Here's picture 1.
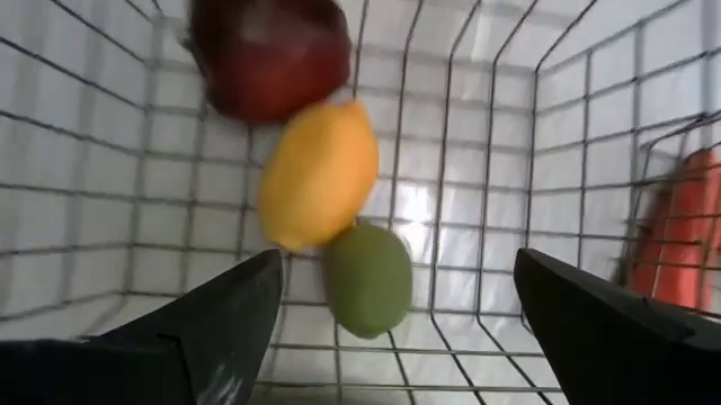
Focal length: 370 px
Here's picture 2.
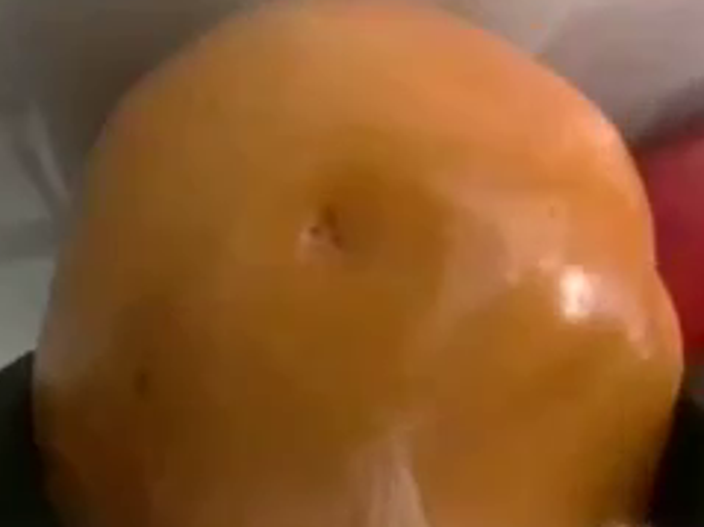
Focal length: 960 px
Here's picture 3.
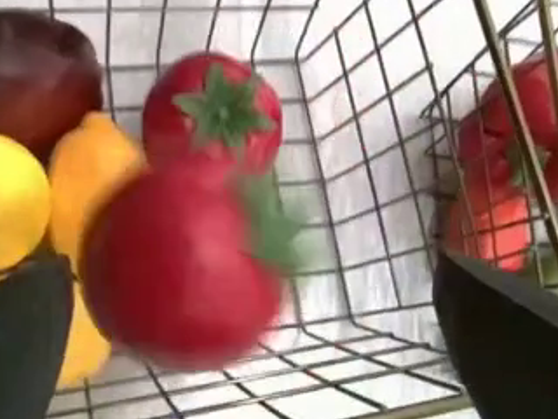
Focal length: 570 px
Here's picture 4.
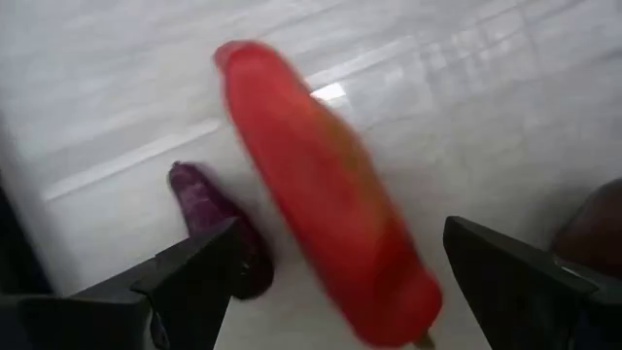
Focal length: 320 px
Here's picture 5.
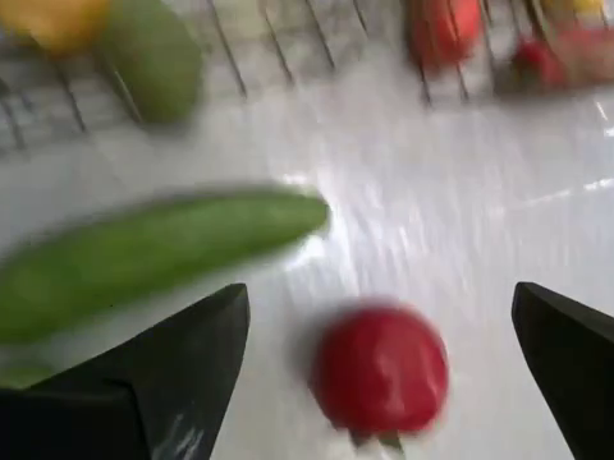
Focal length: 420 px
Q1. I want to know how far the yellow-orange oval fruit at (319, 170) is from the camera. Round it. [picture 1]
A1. 0.17 meters

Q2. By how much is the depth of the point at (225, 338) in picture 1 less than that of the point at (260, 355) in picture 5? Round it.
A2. 0.16 meters

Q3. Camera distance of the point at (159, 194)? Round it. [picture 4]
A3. 0.14 meters

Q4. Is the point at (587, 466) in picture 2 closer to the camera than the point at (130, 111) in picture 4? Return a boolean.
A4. true

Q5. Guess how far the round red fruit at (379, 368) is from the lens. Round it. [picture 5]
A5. 0.19 meters

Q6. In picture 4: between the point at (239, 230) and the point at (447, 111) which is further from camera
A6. the point at (447, 111)

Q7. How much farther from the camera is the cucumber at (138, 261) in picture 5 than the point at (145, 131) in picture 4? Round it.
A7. 0.05 meters

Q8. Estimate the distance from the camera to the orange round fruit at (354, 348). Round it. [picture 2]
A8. 0.08 meters

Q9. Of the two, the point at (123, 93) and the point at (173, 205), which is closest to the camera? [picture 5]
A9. the point at (173, 205)

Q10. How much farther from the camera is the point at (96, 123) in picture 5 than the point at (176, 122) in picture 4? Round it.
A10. 0.09 meters

